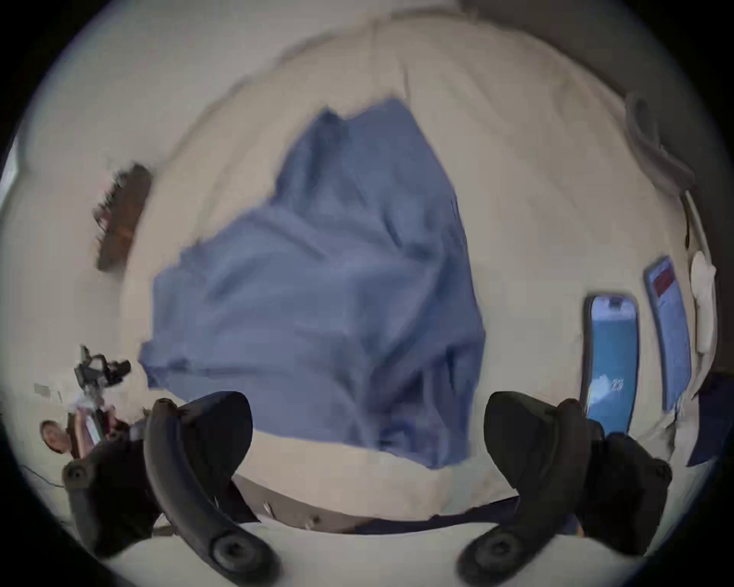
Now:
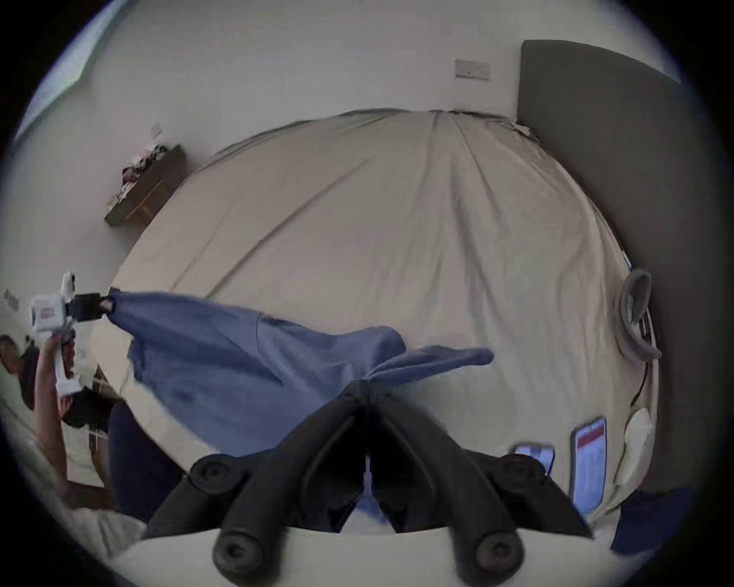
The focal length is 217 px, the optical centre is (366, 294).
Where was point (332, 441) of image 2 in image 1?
on the gripper
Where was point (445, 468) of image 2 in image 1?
on the gripper
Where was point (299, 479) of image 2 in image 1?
on the gripper
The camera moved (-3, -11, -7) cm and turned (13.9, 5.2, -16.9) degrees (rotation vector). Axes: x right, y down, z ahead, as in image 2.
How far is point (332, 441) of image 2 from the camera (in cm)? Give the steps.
Same point in image 1: it moves with the camera, so can't triangulate
Estimated depth ~ 6.1 cm
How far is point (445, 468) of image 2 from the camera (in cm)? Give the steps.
Same point in image 1: it moves with the camera, so can't triangulate
Estimated depth ~ 4.5 cm
